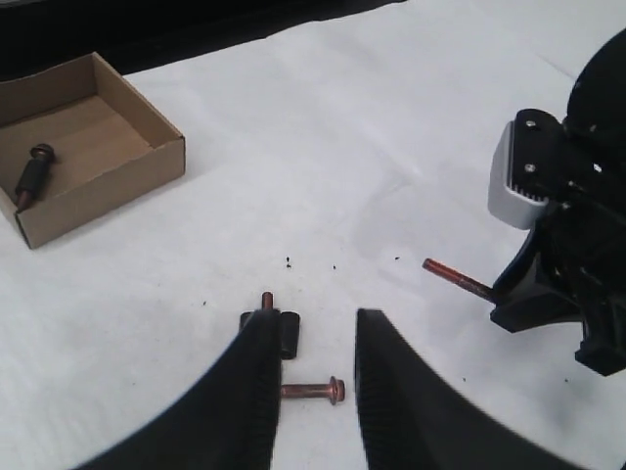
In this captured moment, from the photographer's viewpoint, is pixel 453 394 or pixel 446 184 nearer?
pixel 453 394

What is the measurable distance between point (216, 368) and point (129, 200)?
1.256 ft

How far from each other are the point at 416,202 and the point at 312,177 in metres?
0.11

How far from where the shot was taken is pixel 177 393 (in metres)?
0.34

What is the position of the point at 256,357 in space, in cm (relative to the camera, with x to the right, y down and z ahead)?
(-1.1, 2.7, 9.1)

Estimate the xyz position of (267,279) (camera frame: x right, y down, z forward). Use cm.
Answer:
(-4.0, 5.6, 41.5)

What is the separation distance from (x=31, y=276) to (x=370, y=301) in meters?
0.27

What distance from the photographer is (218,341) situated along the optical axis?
37.4 centimetres

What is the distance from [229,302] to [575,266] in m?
0.25

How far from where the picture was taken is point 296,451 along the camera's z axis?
1.100ft

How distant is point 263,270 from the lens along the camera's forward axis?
420 millimetres

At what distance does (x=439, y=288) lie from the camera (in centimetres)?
44.2

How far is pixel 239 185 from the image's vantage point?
47.6cm

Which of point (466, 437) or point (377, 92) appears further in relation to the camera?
point (377, 92)

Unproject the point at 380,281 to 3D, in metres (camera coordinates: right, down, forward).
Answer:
(0.060, 0.061, 0.435)

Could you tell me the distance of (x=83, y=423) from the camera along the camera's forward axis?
323 mm

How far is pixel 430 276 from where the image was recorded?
1.470 ft

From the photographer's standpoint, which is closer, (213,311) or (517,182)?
(517,182)

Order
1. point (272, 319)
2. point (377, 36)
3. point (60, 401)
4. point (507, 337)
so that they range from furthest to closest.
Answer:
point (377, 36) > point (507, 337) > point (60, 401) > point (272, 319)

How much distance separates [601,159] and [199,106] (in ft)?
1.35

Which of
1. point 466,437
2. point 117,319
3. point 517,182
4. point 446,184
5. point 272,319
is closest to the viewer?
point 466,437

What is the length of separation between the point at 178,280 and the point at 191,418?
13.48 inches

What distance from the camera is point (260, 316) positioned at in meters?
0.11
